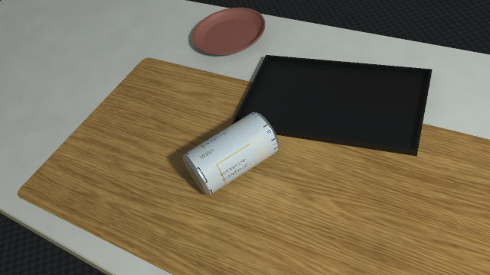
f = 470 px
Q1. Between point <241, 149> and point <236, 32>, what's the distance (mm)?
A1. 343

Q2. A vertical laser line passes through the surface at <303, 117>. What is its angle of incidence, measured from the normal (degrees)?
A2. 0

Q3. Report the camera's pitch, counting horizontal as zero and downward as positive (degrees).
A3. 47

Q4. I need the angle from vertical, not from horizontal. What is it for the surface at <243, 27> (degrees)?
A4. 90

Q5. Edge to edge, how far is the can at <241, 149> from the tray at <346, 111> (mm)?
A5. 8

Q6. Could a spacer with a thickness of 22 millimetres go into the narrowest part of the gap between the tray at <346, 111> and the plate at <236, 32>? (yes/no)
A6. Yes

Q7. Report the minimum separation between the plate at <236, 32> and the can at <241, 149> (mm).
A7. 192

